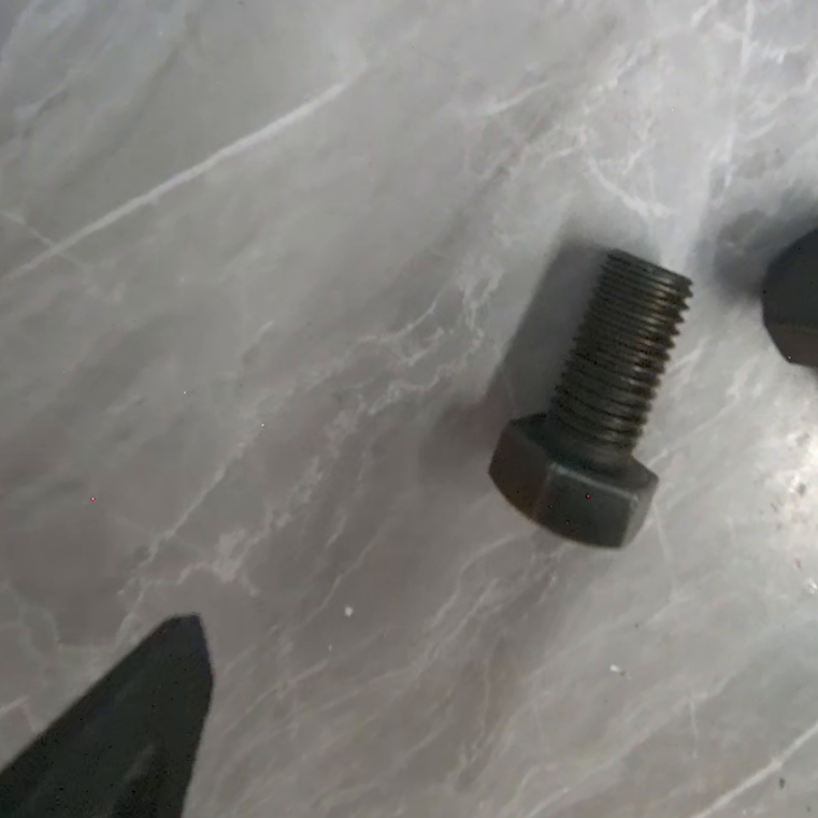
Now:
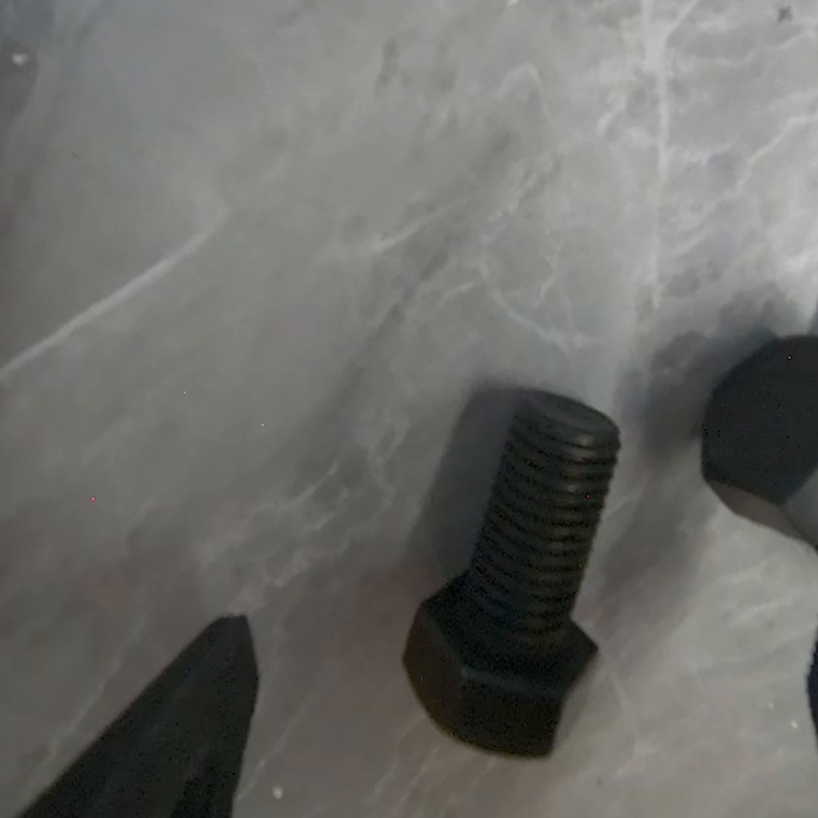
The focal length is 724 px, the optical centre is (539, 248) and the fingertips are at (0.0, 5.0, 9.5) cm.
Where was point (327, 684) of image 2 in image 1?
[405, 510]
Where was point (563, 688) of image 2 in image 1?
[632, 496]
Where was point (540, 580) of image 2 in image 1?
[620, 399]
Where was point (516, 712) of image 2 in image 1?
[594, 507]
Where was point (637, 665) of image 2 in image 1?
[681, 517]
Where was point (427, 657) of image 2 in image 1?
[515, 461]
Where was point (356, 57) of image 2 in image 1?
out of view
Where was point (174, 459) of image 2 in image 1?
[294, 287]
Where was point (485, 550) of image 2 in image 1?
[571, 374]
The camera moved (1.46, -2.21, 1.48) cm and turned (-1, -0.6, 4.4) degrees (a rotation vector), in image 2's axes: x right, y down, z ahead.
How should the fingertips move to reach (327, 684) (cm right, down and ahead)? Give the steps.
Same point in image 1: (405, 510)
Lens distortion: small
Corrected for the turn = (405, 510) rotated by (1, 0.6, -4.4) degrees = (433, 504)
Shift in y = 504 - 684 = -180 px
Pixels from centre = 504 - 248 = 256 px
Depth = (focal length * move down - pixels from centre * move ahead) / shift = (724 * (-2.21) - 256 * 1.48) / (-180) = (-1600.04 - 378.88) / (-180) = -1978.92 / (-180) = 11.0 cm
Right of the camera ≈ -3.2 cm
Down from the camera ≈ 6.2 cm
From the fingertips = (right, down, depth) - fingertips = (-3.2, 6.2, 11.0) - (0.0, 5.0, 9.5) = (-3.2, 1.2, 1.5) cm
Between the fingers? maybe
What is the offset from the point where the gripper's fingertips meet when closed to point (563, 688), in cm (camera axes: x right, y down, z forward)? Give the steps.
Same point in image 1: (632, 496)
Lens distortion: small
Corrected for the turn = (632, 496) rotated by (1, 0.6, -4.4) degrees = (657, 474)
Shift in y = 474 - 688 = -214 px
Pixels from centre = 474 - 248 = 226 px
Depth = (focal length * move down - pixels from centre * move ahead) / shift = (724 * (-2.21) - 226 * 1.48) / (-214) = (-1600.04 - 334.48) / (-214) = -1934.52 / (-214) = 9.0 cm
Right of the camera ≈ 0.3 cm
Down from the camera ≈ 5.1 cm
From the fingertips = (right, down, depth) - fingertips = (0.3, 5.1, 9.0) - (0.0, 5.0, 9.5) = (0.3, 0.1, -0.5) cm
Between the fingers? yes
